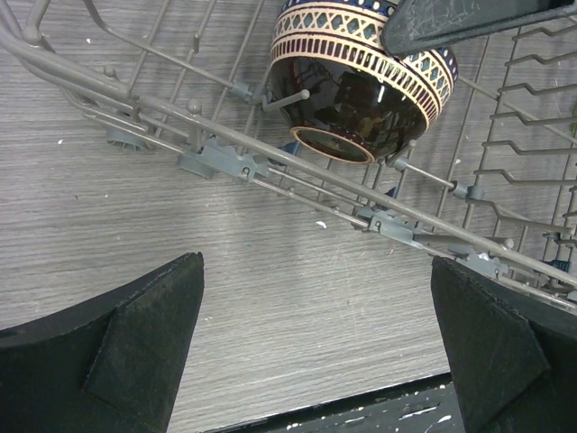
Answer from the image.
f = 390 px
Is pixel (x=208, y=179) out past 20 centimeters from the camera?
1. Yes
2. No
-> 1
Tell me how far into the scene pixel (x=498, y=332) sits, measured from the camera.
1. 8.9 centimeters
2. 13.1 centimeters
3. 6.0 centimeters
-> 1
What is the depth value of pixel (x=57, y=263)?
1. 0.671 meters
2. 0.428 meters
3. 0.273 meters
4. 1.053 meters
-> 3
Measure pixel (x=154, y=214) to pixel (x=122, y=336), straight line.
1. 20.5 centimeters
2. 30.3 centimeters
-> 1
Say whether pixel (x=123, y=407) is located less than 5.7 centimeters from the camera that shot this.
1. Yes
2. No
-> 2
